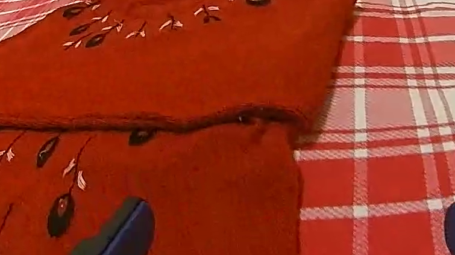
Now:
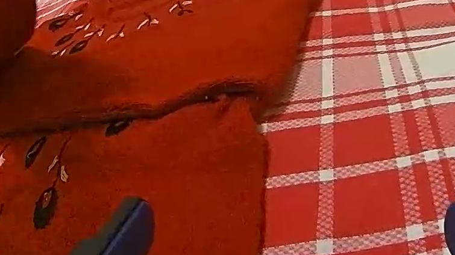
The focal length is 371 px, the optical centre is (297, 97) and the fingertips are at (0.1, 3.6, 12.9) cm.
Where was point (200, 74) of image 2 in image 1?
[229, 90]
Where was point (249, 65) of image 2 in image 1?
[281, 87]
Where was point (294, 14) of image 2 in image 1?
[326, 36]
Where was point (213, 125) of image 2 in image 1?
[248, 149]
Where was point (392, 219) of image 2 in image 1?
out of view
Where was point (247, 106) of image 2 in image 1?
[283, 134]
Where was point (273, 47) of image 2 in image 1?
[305, 70]
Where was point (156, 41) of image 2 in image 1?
[180, 47]
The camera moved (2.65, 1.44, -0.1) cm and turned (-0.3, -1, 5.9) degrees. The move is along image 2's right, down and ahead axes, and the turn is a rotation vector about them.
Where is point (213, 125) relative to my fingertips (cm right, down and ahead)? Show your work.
In image 1: (248, 149)
Lens distortion: small
Corrected for the turn = (248, 149) rotated by (0.3, 1, -5.9) degrees = (260, 151)
Parallax in x = 260 − 213 = 47 px
Pixels from centre = 260 − 297 = -37 px
Depth = (focal length × move right − pixels from centre × move ahead) ÷ parallax = (371 × 2.65 − (-37) × (-0.1)) ÷ 47 = (983.15 − 3.7) ÷ 47 = 979.45 ÷ 47 = 20.8 cm
Right of the camera = (x − centre x) × depth ÷ focal length = (213 − 297) × 20.8 ÷ 371 = -4.7 cm
Down from the camera = (y − centre y) × depth ÷ focal length = (125 − 97) × 20.8 ÷ 371 = 1.6 cm
Offset = (right, down, depth) − fingertips = (-4.7, 1.6, 20.8) − (0.1, 3.6, 12.9) = (-4.8, -2.0, 7.9) cm
Is that point where the fingertips would close? no
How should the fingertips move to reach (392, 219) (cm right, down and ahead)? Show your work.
In image 1: out of view, so can't triangulate
Depth by eye ≈ 15.2 cm
Right of the camera ≈ 4.1 cm
Down from the camera ≈ 5.3 cm
Offset = (right, down, depth) − fingertips = (4.1, 5.3, 15.2) − (0.1, 3.6, 12.9) = (4.0, 1.7, 2.3) cm
Is that point where the fingertips would close? no
